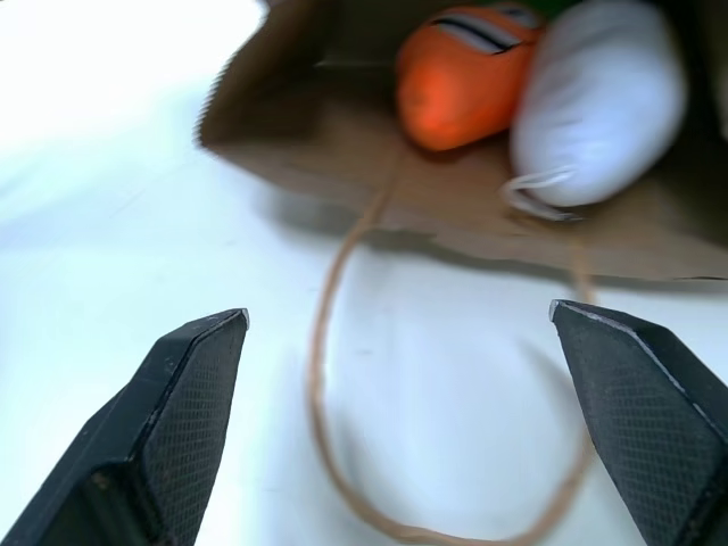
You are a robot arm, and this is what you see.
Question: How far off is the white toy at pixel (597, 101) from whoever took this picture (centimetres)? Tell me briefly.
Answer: About 14.9 cm from the camera.

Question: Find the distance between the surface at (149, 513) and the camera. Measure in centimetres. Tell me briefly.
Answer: Estimated at 5.9 cm.

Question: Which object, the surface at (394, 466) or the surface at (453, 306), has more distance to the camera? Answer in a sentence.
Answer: It would be the surface at (453, 306).

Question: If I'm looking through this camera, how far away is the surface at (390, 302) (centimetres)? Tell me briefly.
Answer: 15.5 cm, roughly.

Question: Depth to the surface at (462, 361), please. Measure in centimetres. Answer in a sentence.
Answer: The camera is 14.1 cm from the surface at (462, 361).

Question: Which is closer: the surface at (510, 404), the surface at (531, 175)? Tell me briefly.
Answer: Closer: the surface at (510, 404)

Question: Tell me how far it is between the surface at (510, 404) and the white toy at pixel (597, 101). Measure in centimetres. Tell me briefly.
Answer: Straight line: 10.4 cm.

